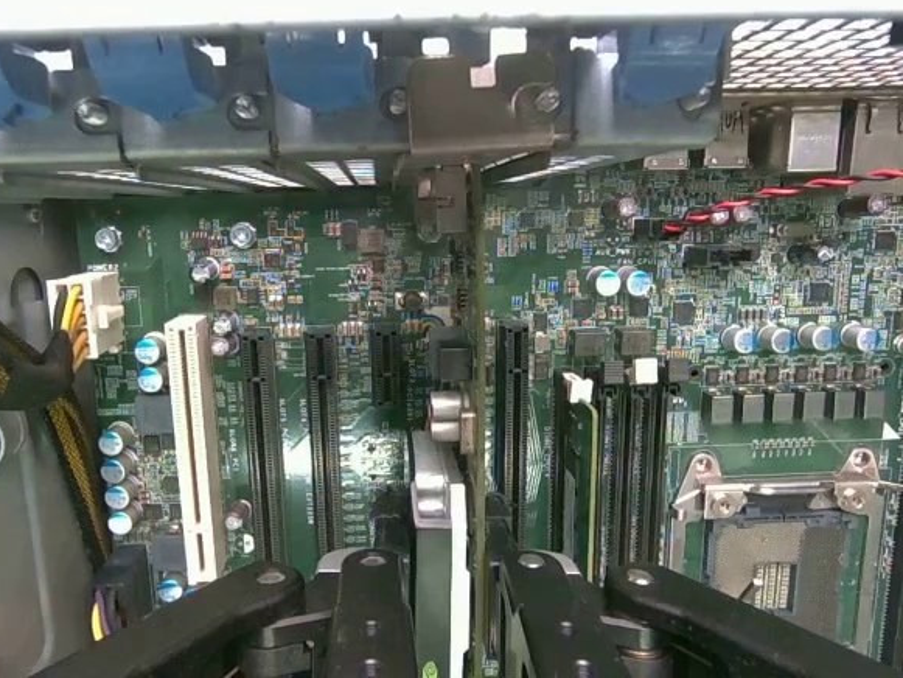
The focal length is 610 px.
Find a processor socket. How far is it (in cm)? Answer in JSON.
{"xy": [779, 546], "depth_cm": 21.4}
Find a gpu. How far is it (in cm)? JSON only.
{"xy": [440, 509], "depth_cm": 12.6}
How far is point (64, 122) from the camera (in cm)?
8.1
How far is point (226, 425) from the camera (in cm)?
20.1
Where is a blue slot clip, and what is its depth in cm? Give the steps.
Location: (320, 70)
Opposite edges: (270, 73), (374, 69)
Size in the image = sqrt((374 - 270)^2 + (73 - 69)^2) = 104 px
Physical size ≈ 1.2 cm
Distance from the camera = focal length * physical size / size in the image = 610 * 1.2 / 104 = 7.0 cm
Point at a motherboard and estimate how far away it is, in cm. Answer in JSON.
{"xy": [330, 265], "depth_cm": 19.5}
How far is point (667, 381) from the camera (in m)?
0.200
